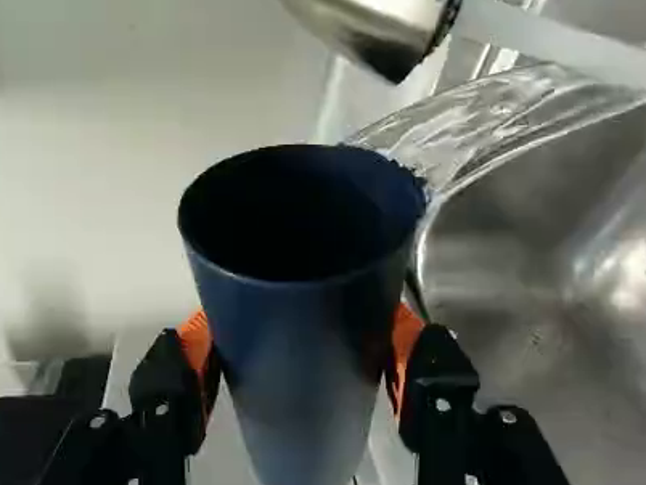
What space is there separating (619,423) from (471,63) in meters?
0.33

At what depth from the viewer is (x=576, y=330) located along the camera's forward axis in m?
0.41

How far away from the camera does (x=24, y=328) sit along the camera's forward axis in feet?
1.90

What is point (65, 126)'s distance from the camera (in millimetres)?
406

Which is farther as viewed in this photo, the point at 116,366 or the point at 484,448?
the point at 116,366

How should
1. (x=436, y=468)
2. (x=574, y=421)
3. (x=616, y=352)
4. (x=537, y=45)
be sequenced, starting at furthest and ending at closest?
(x=616, y=352) > (x=574, y=421) > (x=537, y=45) > (x=436, y=468)

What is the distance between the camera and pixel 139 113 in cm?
41.6

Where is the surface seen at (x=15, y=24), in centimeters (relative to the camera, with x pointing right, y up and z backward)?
(-28.8, 20.4, -33.8)

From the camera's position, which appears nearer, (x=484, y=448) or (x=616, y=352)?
(x=484, y=448)

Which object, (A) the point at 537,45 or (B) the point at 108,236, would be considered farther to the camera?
(B) the point at 108,236

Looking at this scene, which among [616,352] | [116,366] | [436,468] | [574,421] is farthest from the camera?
[116,366]

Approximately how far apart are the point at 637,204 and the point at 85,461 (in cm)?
48.5

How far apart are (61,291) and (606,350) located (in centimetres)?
68.7

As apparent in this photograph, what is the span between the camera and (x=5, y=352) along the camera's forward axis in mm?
603

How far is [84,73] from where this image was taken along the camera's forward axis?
378mm

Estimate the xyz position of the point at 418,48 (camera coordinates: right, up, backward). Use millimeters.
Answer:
(27, 56, -112)

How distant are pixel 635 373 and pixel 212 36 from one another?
20.68 inches

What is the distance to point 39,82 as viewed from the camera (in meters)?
0.37

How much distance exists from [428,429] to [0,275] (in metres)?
0.62

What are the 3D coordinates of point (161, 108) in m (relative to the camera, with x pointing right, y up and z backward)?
(-0.181, 0.150, -0.419)

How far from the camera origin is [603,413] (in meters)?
0.34

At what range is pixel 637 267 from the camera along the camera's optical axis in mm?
403

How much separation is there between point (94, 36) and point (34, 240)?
0.934 ft
